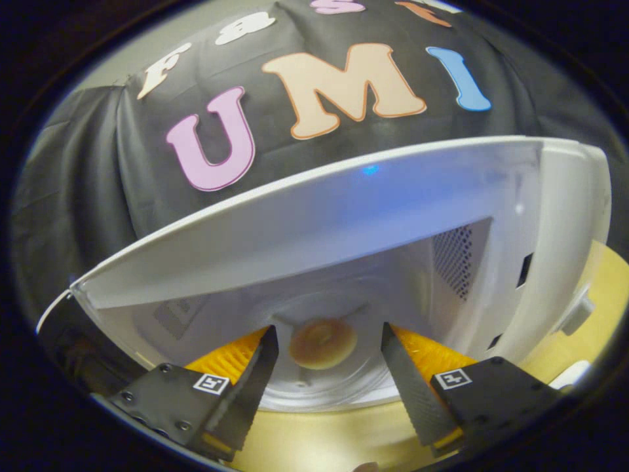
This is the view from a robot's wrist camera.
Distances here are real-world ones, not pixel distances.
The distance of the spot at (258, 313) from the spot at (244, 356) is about 0.21 m.
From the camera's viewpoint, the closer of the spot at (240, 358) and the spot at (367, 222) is the spot at (367, 222).
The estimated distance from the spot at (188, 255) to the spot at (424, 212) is 0.08 m.
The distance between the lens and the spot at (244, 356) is 0.10 m.
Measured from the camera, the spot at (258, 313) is 0.30 m away.
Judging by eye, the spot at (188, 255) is 0.07 m from the camera.
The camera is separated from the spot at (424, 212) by 0.06 m.
